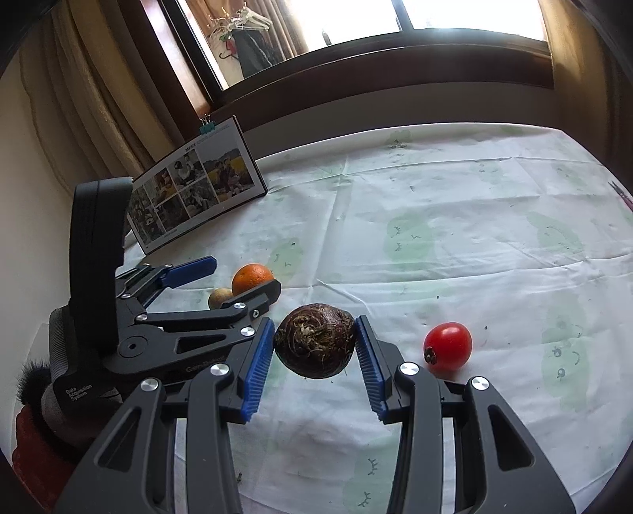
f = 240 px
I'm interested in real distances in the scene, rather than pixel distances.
The segment joining the spot at x=479, y=263 and the spot at x=201, y=76 has a length of 0.987 meters.
Of the pair the spot at x=201, y=76 and the spot at x=479, y=263, the one farther out is the spot at x=201, y=76.
Looking at the spot at x=296, y=365 and the spot at x=265, y=137, the camera sits closer to the spot at x=296, y=365.
Of the spot at x=436, y=244 and the spot at x=458, y=116, the camera is closer to the spot at x=436, y=244.
The real-world distance between the spot at x=458, y=116 and the spot at x=296, y=365 is approximately 0.706 meters.
